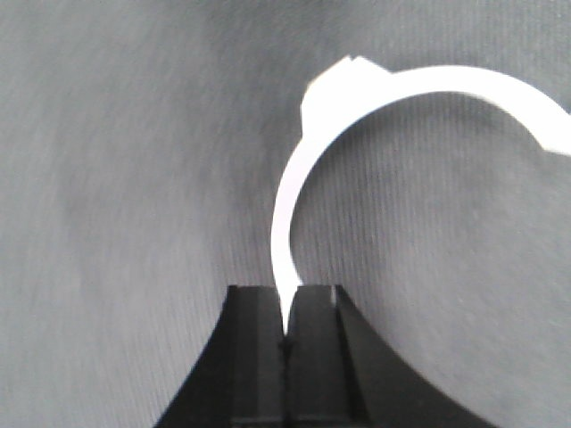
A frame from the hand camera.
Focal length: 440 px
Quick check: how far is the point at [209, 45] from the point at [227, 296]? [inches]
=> Roughly 3.8 in.
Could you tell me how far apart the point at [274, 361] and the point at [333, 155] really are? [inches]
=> Roughly 3.8 in.
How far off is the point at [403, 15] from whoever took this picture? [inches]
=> Roughly 5.9 in.
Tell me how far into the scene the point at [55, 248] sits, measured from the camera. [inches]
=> Roughly 7.1 in.
